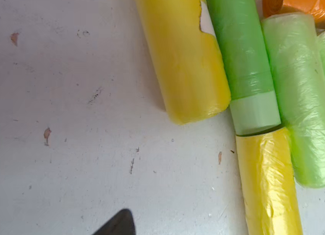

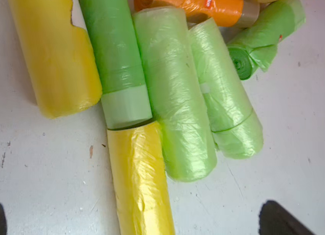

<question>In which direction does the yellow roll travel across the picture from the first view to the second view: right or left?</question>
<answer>Left</answer>
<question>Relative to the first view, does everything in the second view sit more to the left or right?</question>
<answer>Left</answer>
